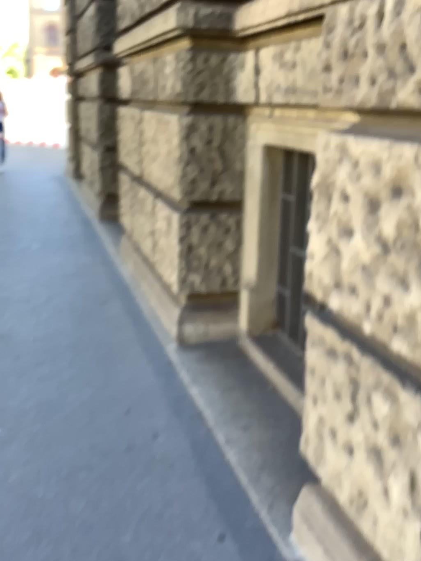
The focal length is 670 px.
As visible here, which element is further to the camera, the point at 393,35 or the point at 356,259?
the point at 356,259

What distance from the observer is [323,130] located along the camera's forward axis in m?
2.50

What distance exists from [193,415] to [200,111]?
1507 mm

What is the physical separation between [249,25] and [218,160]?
0.73m

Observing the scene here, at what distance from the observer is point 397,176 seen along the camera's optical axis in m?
1.40

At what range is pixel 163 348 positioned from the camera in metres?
3.72

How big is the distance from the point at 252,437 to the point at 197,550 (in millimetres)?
701

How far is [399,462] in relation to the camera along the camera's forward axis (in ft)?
4.81

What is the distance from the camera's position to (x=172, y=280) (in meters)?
3.73

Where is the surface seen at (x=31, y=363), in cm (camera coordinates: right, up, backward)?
(-94, -44, -350)

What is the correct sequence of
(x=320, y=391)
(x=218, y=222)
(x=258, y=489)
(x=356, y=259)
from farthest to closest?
(x=218, y=222)
(x=258, y=489)
(x=320, y=391)
(x=356, y=259)

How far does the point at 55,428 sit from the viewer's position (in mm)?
2827

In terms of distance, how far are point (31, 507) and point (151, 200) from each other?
226 centimetres

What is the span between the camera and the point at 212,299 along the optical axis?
3682mm

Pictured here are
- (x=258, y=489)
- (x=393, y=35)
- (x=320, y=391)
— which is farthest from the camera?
(x=258, y=489)

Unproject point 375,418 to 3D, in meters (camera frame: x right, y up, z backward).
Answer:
(0.38, -0.32, -1.55)

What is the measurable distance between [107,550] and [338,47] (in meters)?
1.60

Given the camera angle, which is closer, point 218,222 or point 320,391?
point 320,391

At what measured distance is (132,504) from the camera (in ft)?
7.58

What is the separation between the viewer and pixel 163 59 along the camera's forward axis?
3756 millimetres

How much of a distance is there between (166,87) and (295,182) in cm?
104

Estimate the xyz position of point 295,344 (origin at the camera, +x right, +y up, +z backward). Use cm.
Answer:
(42, -32, -332)
